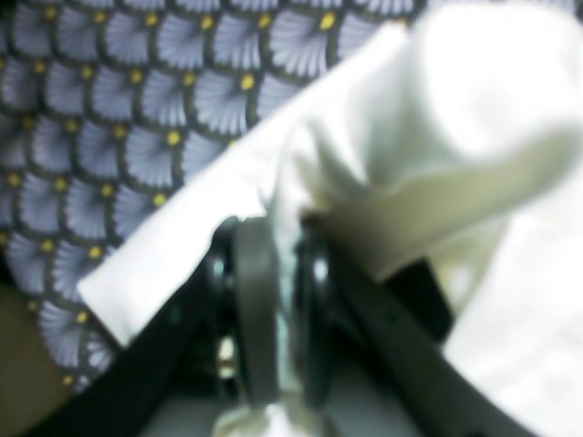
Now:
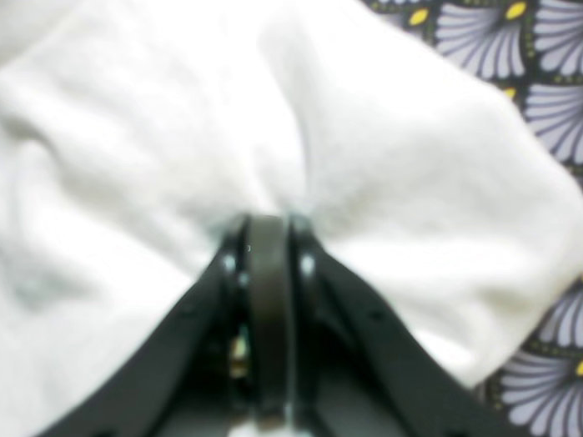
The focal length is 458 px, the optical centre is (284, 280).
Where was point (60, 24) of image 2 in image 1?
hidden
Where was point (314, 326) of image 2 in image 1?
on the gripper
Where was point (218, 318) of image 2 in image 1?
on the gripper
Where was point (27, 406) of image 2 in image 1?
out of view
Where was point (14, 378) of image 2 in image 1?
out of view
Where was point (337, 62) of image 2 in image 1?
out of view
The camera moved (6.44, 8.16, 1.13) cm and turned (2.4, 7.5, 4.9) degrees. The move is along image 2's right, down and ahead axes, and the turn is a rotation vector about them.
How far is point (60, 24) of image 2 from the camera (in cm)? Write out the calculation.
Same point in image 1: hidden, so can't triangulate
Estimated depth ≈ 13.1 cm
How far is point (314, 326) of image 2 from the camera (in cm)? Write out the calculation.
Same point in image 1: it moves with the camera, so can't triangulate
Estimated depth ≈ 9.4 cm
